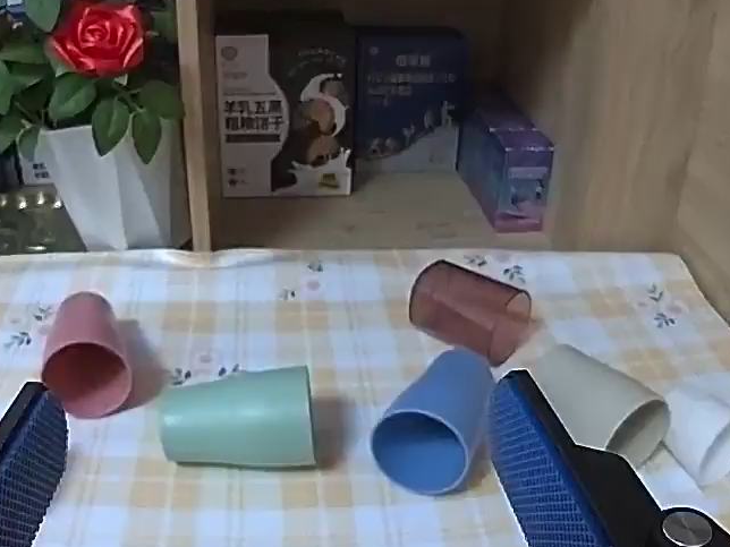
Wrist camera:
(1) How long is the green cup at 247,419 physically (inches)? Reply in plain English.
Solution: I'd put the green cup at 247,419 at 4.1 inches.
(2) Does the green cup at 247,419 or the red cup at 474,313 sit farther from the camera? Reply in plain English.
Solution: That would be the red cup.
(3) Could you tell me the width of the green cup at 247,419 (inches)? Reply in plain English.
Solution: About 2.6 inches, judging by the image.
(4) Estimate how far from the lens the blue cup at 442,404 is. Use inches. Reply in plain English.
Solution: Around 17.4 inches.
